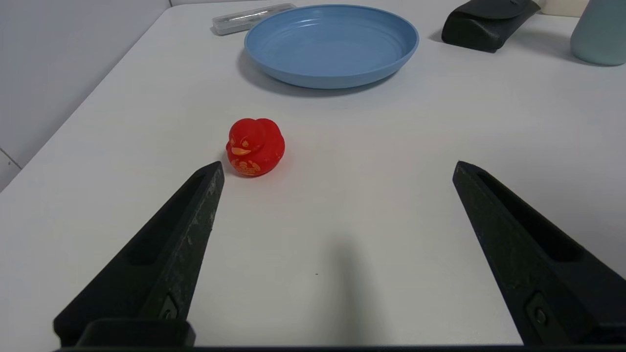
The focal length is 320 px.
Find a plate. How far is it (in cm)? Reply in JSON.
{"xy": [332, 44], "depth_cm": 39.6}
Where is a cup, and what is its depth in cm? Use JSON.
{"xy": [599, 32], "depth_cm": 32.5}
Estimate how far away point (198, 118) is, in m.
0.309
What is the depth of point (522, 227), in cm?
8.6
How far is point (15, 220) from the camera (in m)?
0.228
